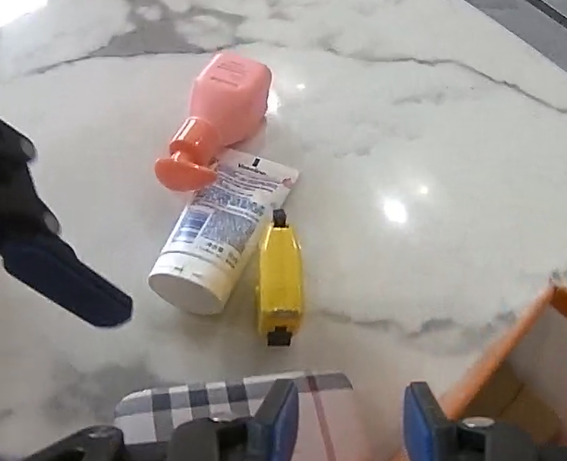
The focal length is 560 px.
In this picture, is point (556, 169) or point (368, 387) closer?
point (368, 387)

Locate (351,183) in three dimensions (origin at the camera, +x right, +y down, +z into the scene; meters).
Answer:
(0.043, -0.031, 0.366)

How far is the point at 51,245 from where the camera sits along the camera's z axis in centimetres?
16.9

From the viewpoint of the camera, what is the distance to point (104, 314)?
7.71 inches

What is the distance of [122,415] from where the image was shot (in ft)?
0.745

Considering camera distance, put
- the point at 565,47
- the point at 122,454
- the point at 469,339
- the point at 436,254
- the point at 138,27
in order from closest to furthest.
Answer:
the point at 122,454 < the point at 469,339 < the point at 436,254 < the point at 138,27 < the point at 565,47

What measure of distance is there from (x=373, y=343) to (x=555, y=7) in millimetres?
1434

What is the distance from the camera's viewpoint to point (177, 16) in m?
0.455

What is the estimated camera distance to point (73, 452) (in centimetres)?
8.4

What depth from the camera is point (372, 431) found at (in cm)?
27.5

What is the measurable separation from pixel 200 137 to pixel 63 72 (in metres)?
0.156

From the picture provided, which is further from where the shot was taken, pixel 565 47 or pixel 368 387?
pixel 565 47

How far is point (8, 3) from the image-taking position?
0.458 metres

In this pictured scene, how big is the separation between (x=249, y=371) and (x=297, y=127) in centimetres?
17.8

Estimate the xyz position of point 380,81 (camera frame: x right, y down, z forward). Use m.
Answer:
(0.074, -0.116, 0.430)

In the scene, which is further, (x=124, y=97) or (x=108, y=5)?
(x=108, y=5)

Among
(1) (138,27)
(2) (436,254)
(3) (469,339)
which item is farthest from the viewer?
(1) (138,27)

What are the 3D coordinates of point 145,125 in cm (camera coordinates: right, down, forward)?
(-9.5, -7.2, 38.0)

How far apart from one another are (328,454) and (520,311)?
0.547ft

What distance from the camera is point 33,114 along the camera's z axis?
379 millimetres

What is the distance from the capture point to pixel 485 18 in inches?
20.05

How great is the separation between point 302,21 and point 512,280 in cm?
27.8

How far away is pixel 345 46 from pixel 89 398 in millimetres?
332
